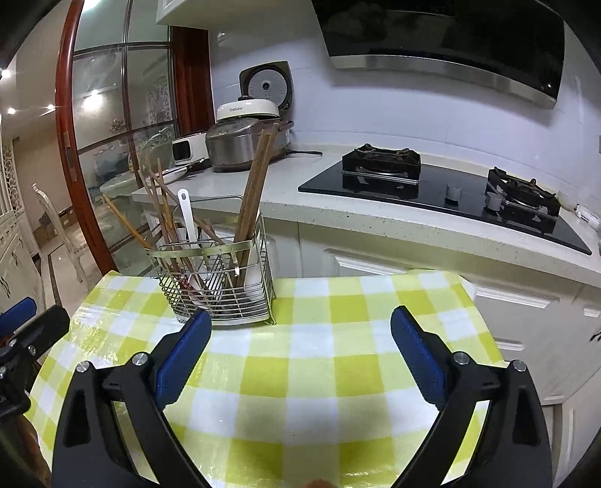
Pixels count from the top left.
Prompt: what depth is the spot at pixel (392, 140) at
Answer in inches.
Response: Roughly 31.7 inches from the viewpoint.

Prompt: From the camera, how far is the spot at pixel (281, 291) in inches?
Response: Maybe 15.1 inches.

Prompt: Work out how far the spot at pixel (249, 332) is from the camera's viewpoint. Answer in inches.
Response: Close to 12.2 inches.

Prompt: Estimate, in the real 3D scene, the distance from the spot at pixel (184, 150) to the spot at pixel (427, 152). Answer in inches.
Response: 39.3 inches

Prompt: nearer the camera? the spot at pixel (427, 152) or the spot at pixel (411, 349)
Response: The spot at pixel (411, 349), I think.

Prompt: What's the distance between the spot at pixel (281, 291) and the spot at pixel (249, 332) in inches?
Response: Straight line: 3.8 inches.

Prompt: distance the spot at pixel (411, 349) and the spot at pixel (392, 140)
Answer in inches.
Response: roughly 36.2 inches

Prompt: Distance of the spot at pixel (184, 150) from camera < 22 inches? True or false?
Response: False.

